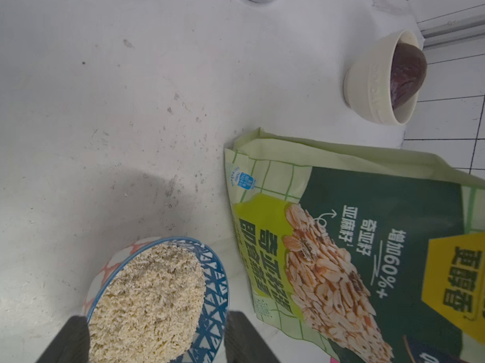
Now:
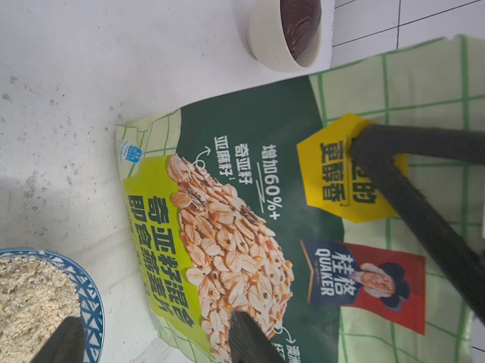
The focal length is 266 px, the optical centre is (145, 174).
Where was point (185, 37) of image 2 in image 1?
[298, 79]
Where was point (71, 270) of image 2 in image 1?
[213, 265]
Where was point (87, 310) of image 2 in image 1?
[214, 304]
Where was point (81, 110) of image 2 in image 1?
[215, 129]
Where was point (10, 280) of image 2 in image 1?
[171, 263]
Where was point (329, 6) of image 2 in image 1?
hidden
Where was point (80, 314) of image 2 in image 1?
[204, 306]
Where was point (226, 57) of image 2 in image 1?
[325, 100]
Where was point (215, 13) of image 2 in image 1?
[323, 60]
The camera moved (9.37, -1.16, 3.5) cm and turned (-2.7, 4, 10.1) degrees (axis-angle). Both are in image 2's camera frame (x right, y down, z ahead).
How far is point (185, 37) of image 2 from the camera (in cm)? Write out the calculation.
Match in image 1: (298, 79)
Lens distortion: small, but non-square pixels can throw off triangulation
Estimated depth ≈ 28.9 cm
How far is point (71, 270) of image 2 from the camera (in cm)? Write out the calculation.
Match in image 1: (213, 265)
Lens distortion: small, but non-square pixels can throw off triangulation
Estimated depth ≈ 17.0 cm
